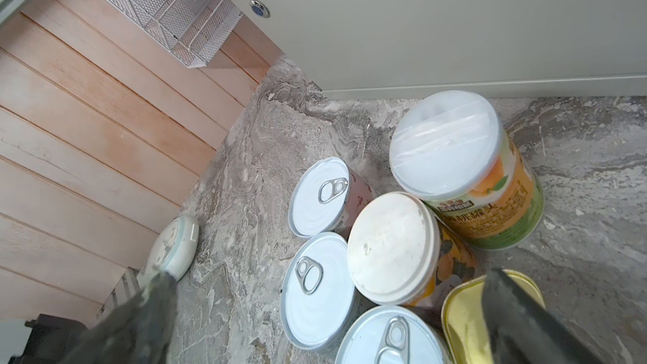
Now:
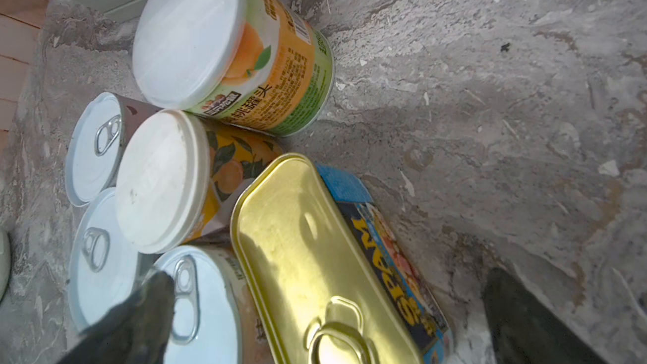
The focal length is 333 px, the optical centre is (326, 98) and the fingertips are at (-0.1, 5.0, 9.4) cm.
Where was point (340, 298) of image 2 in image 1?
out of view
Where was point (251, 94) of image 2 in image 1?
[480, 207]
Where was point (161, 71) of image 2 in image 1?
[418, 166]
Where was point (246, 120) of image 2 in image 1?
[462, 224]
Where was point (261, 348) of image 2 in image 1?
out of view
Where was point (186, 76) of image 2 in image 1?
[442, 178]
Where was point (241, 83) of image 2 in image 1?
[479, 197]
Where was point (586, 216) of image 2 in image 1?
out of view
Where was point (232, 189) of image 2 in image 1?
[444, 278]
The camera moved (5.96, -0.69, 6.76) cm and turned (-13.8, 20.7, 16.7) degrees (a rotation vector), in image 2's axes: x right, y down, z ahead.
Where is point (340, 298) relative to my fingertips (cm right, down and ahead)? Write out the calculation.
Same point in image 1: out of view, so can't triangulate
Depth by eye: about 12.4 cm
Right of the camera: about 0.6 cm
Down from the camera: about 7.0 cm
From the fingertips = (right, down, depth) - fingertips = (0.6, 7.0, 12.4) - (-0.1, 5.0, 9.4) = (0.7, 2.0, 3.0) cm
Between the fingers? no
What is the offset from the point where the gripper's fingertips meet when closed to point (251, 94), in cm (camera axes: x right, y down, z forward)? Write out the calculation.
Same point in image 1: (480, 207)
Lens distortion: small
With the camera's turn undone = (480, 207) rotated by (13.8, -20.7, -16.7) degrees = (358, 91)
Shift in x = 358 - 251 = 107 px
Pixels from centre = 358 - 326 = 32 px
Depth = (focal length * move right - pixels from centre * move ahead) / shift = (333 * 5.96 - 32 * 6.76) / 107 = (1984.68 - 216.32) / 107 = 1768.36 / 107 = 16.5 cm
Right of the camera = (x - centre x) * depth / focal length = (251 - 326) * 16.5 / 333 = -3.7 cm
Down from the camera = (y - centre y) * depth / focal length = (94 - 98) * 16.5 / 333 = -0.2 cm
From the fingertips = (right, down, depth) - fingertips = (-3.7, -0.2, 16.5) - (-0.1, 5.0, 9.4) = (-3.6, -5.2, 7.1) cm
Between the fingers? no
